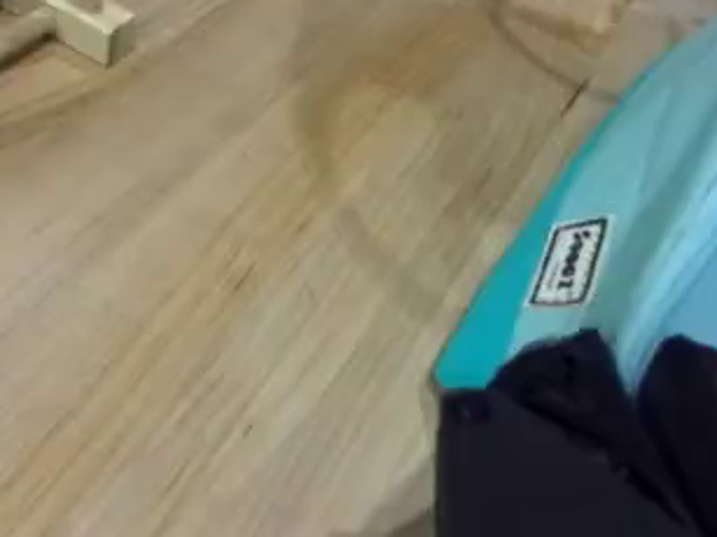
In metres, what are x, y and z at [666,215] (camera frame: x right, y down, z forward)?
(0.072, -0.012, 0.195)

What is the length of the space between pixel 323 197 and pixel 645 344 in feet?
0.448

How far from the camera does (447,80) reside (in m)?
0.343

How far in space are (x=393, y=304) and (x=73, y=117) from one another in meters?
0.122

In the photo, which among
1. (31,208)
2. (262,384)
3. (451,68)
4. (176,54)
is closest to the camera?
(262,384)

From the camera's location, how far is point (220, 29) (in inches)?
13.07

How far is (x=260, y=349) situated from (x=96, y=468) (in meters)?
0.055

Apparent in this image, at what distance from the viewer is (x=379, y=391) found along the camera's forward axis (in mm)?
247

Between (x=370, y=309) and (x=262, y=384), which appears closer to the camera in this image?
(x=262, y=384)

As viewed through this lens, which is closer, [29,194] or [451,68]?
[29,194]

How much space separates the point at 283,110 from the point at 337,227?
0.056 meters

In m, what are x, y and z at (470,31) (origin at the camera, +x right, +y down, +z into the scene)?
(0.049, -0.102, 0.368)

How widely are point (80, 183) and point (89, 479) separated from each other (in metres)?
0.099

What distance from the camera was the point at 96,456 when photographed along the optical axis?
219 mm

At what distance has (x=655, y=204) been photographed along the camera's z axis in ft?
0.666

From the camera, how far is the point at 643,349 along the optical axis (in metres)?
0.182

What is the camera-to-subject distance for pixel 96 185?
0.272 meters

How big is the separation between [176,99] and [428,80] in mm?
100

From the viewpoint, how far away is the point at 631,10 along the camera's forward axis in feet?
1.343

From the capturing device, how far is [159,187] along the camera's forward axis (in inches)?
10.92

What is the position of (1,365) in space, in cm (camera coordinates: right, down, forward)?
(-9.3, 2.5, 22.9)

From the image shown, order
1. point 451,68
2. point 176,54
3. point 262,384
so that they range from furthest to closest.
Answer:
point 451,68 > point 176,54 > point 262,384

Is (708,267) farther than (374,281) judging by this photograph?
No
